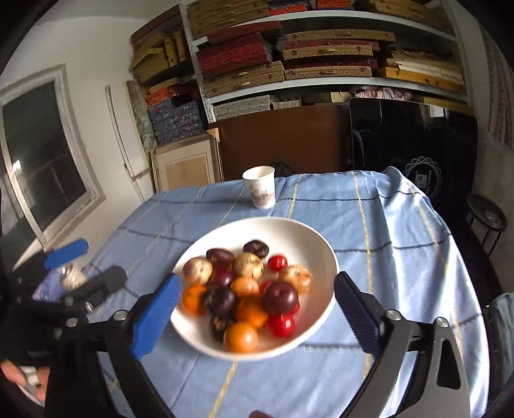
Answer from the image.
Would a photo of the paper cup taken from the same distance as one of the red tomato at 281,325 show it larger?
yes

If the paper cup and the red tomato at 281,325 were each laid flat in a case, which would need the shorter case, the red tomato at 281,325 or the paper cup?
the red tomato

